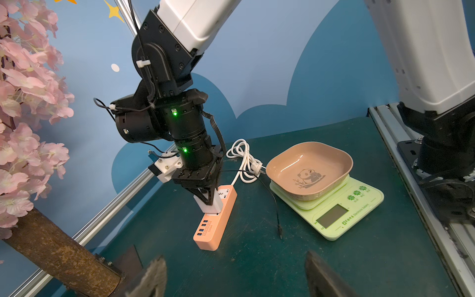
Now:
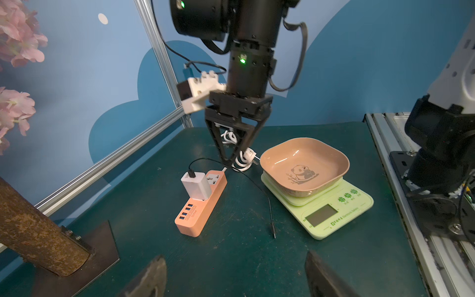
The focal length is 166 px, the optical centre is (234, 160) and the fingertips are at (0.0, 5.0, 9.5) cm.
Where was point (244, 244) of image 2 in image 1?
[260, 253]
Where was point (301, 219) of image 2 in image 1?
[312, 222]
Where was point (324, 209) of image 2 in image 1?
[334, 209]
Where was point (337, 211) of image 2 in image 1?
[348, 210]
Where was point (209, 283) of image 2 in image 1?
[230, 294]
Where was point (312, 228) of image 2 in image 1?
[324, 230]
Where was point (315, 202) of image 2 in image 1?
[325, 203]
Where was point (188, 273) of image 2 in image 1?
[210, 286]
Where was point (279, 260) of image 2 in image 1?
[296, 266]
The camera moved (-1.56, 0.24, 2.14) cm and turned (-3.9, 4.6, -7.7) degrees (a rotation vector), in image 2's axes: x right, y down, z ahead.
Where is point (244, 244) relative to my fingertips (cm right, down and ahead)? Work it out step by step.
Same point in image 1: (260, 253)
Lens distortion: small, but non-square pixels can throw off triangulation
Depth by eye: about 28.9 cm
Right of the camera: about 1.7 cm
Down from the camera: about 13.6 cm
Offset = (right, down, depth) - fingertips = (1.7, 13.6, 28.9) - (0.0, 5.0, 9.5) = (1.7, 8.6, 19.4) cm
If I closed now, would that point be between the fingertips? no
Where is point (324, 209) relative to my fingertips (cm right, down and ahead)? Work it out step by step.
Same point in image 1: (334, 209)
Lens distortion: small
Without the rotation = (334, 209) rotated by (3.9, -4.6, 7.7) degrees = (309, 206)
Disparity in x = 309 - 324 = -15 px
Pixels from centre = 309 - 234 = 75 px
Depth = (focal length * move right - pixels from centre * move ahead) / disparity = (166 * (-1.56) - 75 * 2.14) / (-15) = (-258.96 - 160.5) / (-15) = -419.46 / (-15) = 28.0 cm
Right of the camera: about 15.2 cm
Down from the camera: about 7.6 cm
Offset = (right, down, depth) - fingertips = (15.2, 7.6, 28.0) - (0.0, 5.0, 9.5) = (15.2, 2.6, 18.5) cm
If I closed now, would that point be between the fingertips? no
